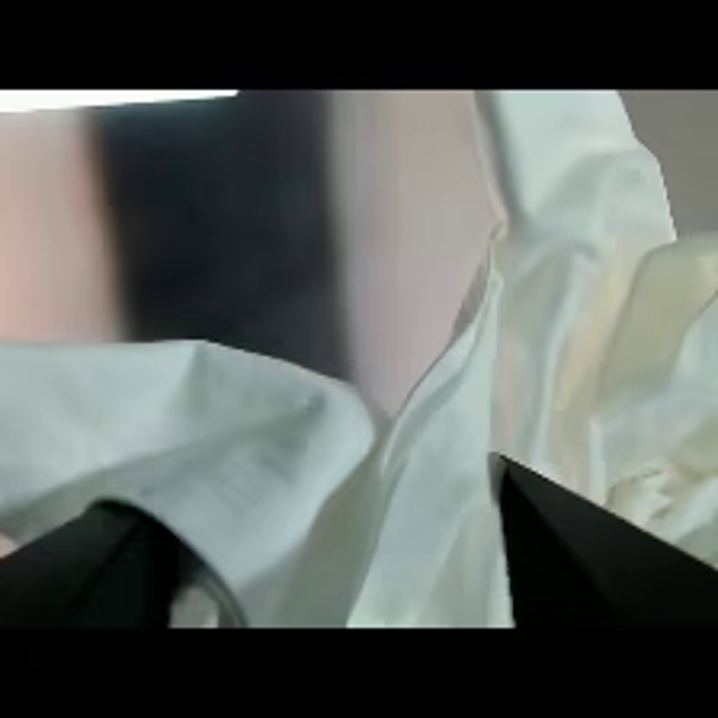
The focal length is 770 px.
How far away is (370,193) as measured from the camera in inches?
8.39

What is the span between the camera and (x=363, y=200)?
0.212 m

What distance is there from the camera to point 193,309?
0.182m

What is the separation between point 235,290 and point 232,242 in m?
0.012

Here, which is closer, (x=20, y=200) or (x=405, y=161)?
(x=20, y=200)

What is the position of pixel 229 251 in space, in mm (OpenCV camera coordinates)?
(-26, -29, 187)

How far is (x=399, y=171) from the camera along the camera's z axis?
218 mm

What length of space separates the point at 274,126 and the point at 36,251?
0.219ft

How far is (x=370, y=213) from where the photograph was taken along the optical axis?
0.214m

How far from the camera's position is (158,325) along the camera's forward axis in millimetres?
177

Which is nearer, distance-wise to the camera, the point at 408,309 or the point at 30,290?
the point at 30,290

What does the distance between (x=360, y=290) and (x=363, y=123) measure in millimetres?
45

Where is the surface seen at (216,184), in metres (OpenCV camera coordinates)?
(-0.028, -0.044, 0.182)

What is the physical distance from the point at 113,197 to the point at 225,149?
31 millimetres

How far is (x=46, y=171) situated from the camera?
156 mm

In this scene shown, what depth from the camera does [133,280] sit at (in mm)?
172

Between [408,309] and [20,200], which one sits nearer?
[20,200]

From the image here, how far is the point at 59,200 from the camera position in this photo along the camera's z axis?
0.159 meters

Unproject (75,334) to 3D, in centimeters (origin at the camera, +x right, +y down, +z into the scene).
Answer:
(-5.5, -0.8, 16.5)

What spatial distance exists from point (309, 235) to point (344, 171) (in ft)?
0.068
